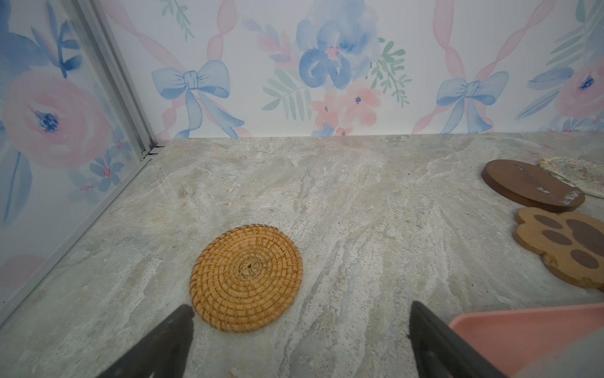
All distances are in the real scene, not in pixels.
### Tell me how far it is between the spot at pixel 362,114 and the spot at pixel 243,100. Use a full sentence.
Measured in 3D, the distance from the spot at pixel 362,114 to the spot at pixel 243,100 is 25.0 cm.

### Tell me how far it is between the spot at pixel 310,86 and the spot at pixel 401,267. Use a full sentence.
Measured in 3D, the distance from the spot at pixel 310,86 to the spot at pixel 401,267 is 34.4 cm.

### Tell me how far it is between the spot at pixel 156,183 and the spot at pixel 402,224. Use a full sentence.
Measured in 3D, the distance from the spot at pixel 156,183 to the spot at pixel 402,224 is 34.4 cm.

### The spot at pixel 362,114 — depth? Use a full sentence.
The z-distance from the camera to the spot at pixel 362,114 is 45.1 cm.

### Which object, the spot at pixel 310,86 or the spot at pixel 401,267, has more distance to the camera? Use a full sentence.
As for the spot at pixel 310,86 and the spot at pixel 401,267, the farther away is the spot at pixel 310,86.

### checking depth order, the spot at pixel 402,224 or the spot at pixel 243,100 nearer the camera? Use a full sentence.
Of the spot at pixel 402,224 and the spot at pixel 243,100, the lower depth value goes to the spot at pixel 402,224.

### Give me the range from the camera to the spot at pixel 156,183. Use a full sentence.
The spot at pixel 156,183 lies at roughly 31.5 cm from the camera.

